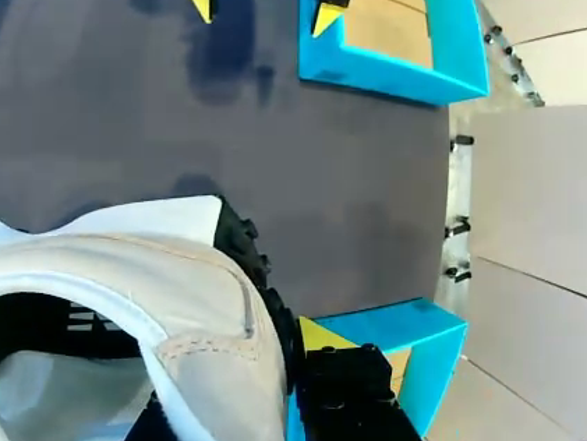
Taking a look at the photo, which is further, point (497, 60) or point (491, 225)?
point (497, 60)

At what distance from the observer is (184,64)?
1.214 feet

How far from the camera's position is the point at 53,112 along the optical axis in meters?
0.32

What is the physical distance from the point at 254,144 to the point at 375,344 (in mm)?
360

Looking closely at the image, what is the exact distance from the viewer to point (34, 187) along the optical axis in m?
0.32

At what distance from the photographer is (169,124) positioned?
38.1 cm

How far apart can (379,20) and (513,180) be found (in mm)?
1215

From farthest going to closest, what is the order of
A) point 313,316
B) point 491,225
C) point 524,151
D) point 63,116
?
1. point 491,225
2. point 524,151
3. point 313,316
4. point 63,116

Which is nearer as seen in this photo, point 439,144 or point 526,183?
point 439,144

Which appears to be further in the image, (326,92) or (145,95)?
(326,92)

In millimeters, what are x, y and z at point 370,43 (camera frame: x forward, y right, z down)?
(448, 143, -315)

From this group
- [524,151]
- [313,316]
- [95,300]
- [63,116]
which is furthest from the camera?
[524,151]

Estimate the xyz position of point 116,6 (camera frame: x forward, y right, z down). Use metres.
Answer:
(0.311, -0.277, -0.342)

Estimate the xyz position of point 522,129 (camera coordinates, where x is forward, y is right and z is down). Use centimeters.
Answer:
(107.9, 114.6, -43.5)

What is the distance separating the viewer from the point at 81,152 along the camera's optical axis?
1.128ft

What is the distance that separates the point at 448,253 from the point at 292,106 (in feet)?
5.20

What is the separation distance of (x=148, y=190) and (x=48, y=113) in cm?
21.8

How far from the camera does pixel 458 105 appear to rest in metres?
1.50

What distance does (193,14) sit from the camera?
14.01 inches

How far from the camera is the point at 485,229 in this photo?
138.9 centimetres

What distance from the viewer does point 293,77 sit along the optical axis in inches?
16.69

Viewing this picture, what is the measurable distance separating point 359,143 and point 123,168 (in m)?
0.38

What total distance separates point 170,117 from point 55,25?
0.29m
